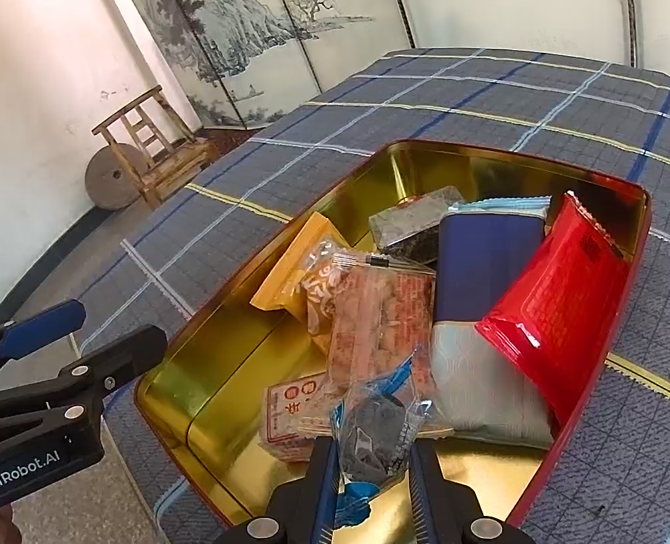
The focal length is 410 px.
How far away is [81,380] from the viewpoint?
0.127m

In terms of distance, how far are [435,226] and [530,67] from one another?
41.1 cm

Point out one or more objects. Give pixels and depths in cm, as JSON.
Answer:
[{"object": "dark snack", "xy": [372, 437], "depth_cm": 11.4}]

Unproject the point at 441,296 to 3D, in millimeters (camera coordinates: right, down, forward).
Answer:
(48, 11, 183)

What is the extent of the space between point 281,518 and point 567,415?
11.7 centimetres

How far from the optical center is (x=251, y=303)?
0.221 metres

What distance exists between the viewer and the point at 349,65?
43.51 inches

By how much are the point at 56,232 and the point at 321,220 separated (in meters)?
3.077

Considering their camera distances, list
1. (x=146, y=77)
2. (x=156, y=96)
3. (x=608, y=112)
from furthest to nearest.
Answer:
(x=146, y=77)
(x=156, y=96)
(x=608, y=112)

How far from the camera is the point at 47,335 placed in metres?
0.189

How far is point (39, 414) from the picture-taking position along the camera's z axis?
4.07 inches

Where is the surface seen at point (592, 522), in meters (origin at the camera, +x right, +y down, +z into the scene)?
(0.099, 0.094, 0.114)

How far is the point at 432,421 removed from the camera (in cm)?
14.8

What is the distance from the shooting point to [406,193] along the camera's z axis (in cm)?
29.8

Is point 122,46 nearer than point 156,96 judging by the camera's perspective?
No

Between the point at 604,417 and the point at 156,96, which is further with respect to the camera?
the point at 156,96

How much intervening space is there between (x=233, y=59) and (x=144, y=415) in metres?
1.592

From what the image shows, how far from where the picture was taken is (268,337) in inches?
9.71
